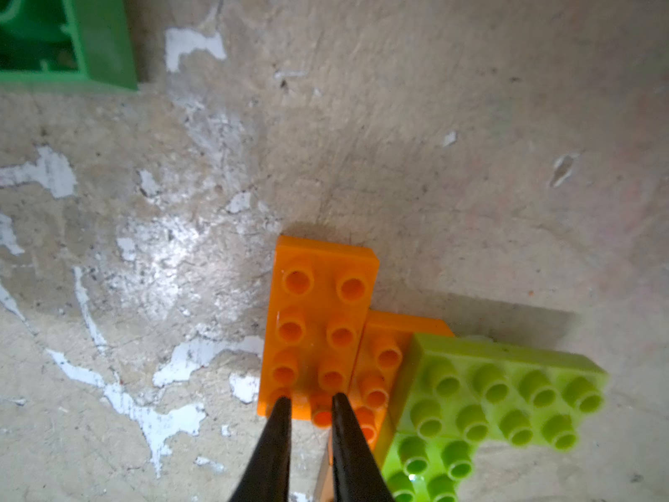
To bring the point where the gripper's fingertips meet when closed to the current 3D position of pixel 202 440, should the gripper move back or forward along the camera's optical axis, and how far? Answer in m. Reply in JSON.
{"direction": "forward", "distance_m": 0.021}

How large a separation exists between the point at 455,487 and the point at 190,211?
135mm

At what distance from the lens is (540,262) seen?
0.105m

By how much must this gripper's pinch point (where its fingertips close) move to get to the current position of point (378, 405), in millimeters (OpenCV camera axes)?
(22, -2, 2)

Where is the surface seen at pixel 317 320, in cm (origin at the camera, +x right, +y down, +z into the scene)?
(-0.6, 2.0, 8.8)

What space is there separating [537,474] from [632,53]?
164 mm

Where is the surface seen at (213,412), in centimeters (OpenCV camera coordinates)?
(-5.0, 6.2, 11.2)

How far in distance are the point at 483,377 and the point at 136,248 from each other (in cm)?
11.6

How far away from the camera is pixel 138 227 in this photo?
3.28 inches

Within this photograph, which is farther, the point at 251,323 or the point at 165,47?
the point at 251,323

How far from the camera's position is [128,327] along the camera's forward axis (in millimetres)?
94

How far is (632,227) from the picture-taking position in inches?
4.09

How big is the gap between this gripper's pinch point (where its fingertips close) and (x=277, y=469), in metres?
0.031

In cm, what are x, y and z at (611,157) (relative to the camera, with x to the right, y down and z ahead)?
(8.4, -2.7, 9.5)

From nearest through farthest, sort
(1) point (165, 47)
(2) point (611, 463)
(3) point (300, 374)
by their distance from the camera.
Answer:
(1) point (165, 47)
(3) point (300, 374)
(2) point (611, 463)

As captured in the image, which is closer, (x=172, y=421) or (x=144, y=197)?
(x=144, y=197)

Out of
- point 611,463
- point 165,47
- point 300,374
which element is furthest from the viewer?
point 611,463

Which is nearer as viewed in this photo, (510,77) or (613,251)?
(510,77)

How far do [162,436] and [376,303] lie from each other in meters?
0.104

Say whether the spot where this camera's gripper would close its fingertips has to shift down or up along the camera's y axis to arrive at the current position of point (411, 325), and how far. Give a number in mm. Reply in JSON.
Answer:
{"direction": "up", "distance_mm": 27}

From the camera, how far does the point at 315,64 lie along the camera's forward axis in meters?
0.075

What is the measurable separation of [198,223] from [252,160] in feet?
0.083

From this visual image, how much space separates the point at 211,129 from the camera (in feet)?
0.252

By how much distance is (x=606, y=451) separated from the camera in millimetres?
145

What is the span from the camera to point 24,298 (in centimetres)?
8.6

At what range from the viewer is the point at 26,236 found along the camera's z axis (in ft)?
0.262
